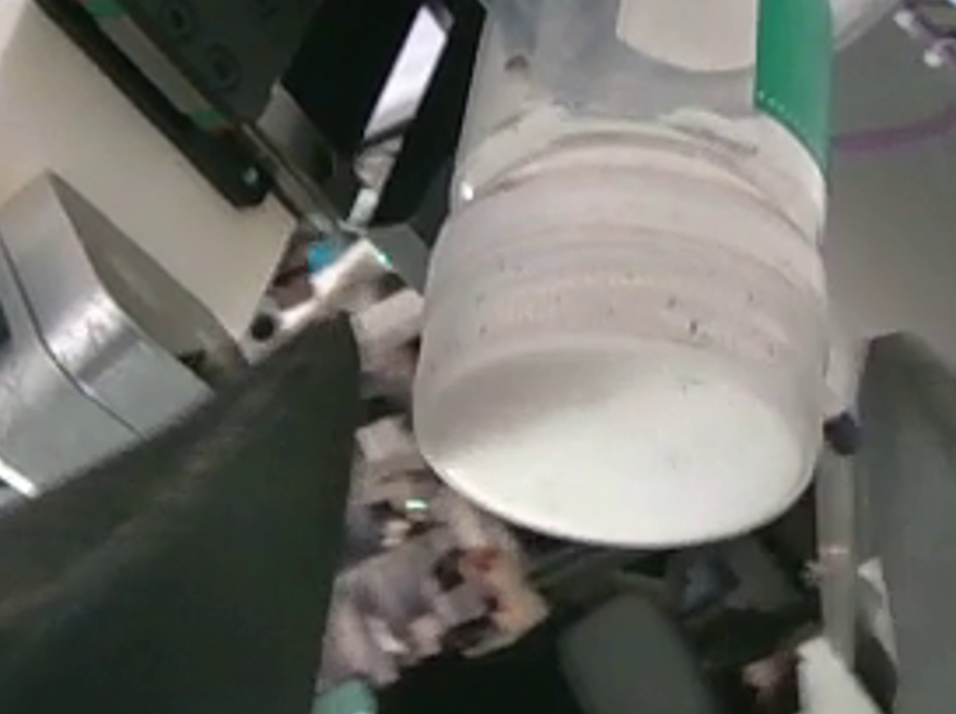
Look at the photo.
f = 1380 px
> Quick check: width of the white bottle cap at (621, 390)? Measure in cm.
3.7 cm
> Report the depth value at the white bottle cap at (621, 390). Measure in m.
0.122 m
